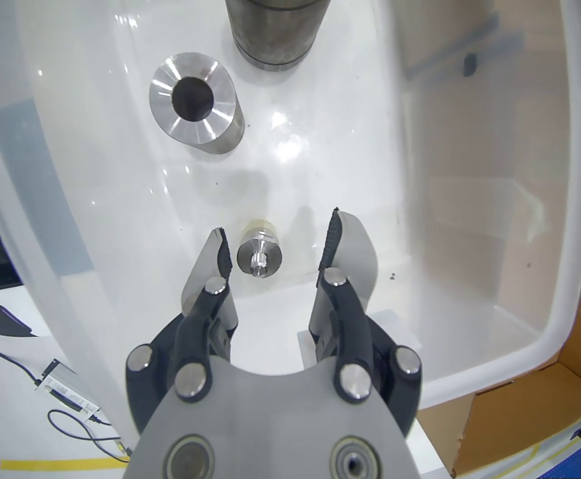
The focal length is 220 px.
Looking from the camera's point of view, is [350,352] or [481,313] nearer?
[350,352]

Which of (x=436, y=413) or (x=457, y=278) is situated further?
(x=436, y=413)

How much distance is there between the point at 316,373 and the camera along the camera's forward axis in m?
0.06

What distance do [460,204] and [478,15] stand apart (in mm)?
89

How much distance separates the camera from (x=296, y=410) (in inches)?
2.02

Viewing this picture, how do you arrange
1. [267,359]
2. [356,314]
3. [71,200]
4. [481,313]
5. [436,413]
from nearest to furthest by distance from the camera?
[356,314]
[481,313]
[71,200]
[267,359]
[436,413]

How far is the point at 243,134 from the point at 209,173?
0.114ft

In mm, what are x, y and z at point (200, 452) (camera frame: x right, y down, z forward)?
(-18, 49, 44)

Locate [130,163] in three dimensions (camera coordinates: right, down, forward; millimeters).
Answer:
(-100, -44, 138)

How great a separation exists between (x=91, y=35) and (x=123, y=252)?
0.14 m

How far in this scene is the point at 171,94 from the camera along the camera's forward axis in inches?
3.57

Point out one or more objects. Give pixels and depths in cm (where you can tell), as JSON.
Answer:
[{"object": "dark cylinder", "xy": [277, 32], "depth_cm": 9.3}, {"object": "small steel stud", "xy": [260, 259]}, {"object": "bored steel bushing", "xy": [195, 106], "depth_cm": 9.9}]

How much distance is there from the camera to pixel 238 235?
0.527 feet

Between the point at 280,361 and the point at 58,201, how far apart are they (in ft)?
0.70

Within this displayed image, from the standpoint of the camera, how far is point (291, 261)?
0.17m

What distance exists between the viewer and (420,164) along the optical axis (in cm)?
14.1

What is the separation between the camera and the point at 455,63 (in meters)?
0.10

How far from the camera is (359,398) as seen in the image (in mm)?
52
